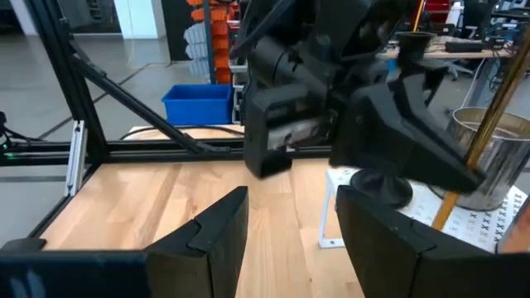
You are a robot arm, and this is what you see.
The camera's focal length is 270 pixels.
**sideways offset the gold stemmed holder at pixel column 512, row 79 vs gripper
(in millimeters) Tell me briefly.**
Around 101 millimeters right.

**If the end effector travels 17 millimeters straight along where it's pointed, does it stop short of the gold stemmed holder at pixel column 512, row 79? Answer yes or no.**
yes

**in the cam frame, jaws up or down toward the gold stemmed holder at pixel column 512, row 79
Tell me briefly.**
It's up.

